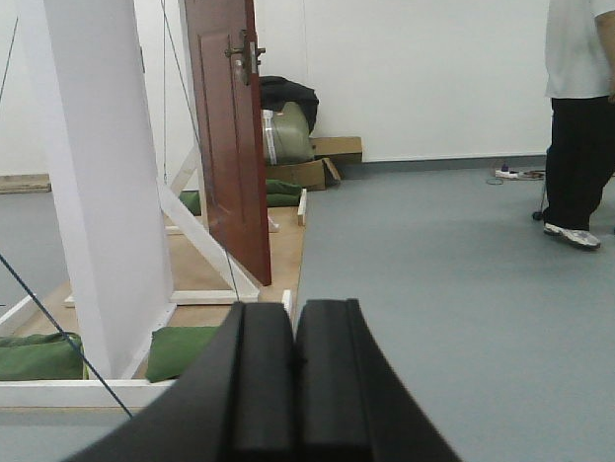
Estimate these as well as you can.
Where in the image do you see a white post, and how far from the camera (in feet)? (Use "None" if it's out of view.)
<94, 174>, 4.8 ft
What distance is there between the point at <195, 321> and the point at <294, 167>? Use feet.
6.8
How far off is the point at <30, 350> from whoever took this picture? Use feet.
5.2
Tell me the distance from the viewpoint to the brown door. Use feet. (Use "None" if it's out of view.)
7.6
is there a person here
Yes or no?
yes
